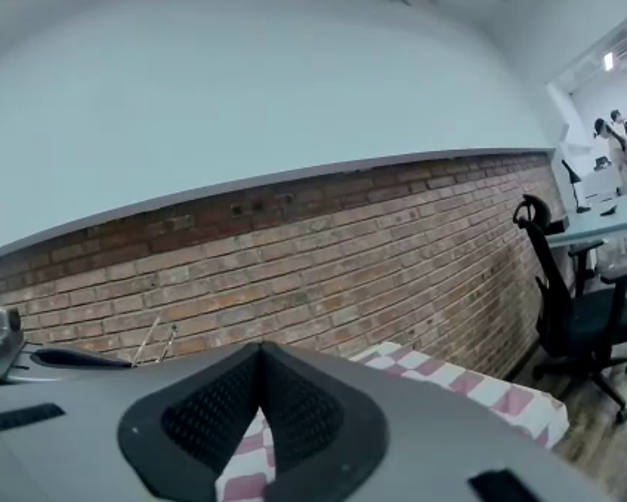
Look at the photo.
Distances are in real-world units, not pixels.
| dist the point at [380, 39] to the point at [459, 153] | 739 mm |
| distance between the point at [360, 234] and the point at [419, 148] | 441 mm |
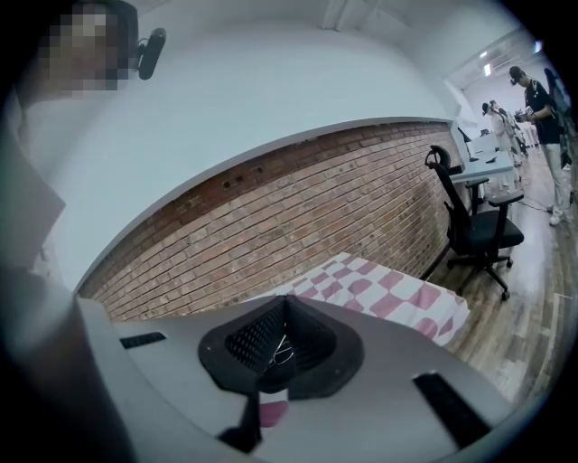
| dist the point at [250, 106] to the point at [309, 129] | 322 mm |
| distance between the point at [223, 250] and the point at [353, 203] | 791 mm |
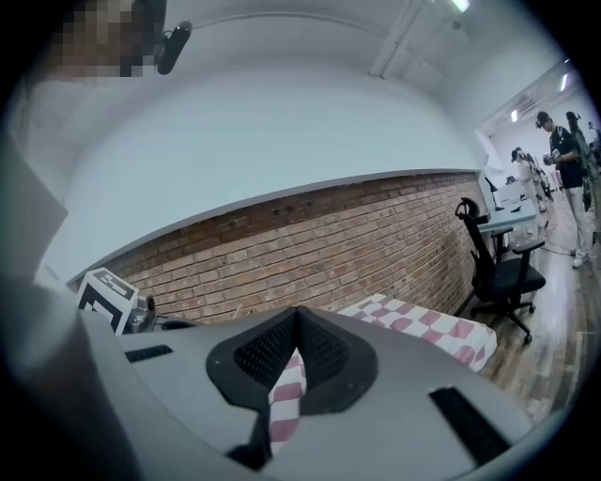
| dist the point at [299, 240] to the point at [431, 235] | 1051 mm |
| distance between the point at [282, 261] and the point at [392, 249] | 696 mm |
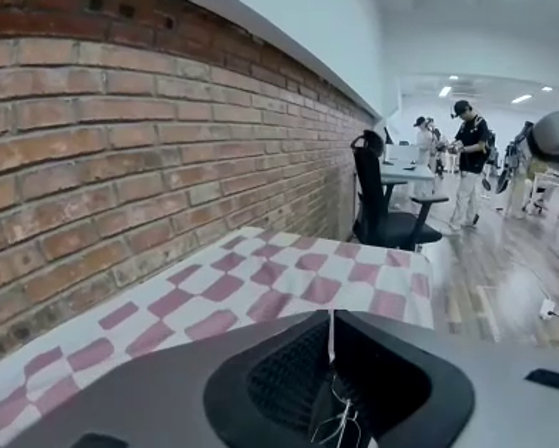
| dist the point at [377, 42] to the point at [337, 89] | 1380 mm |
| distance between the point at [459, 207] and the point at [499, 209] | 1417 mm |
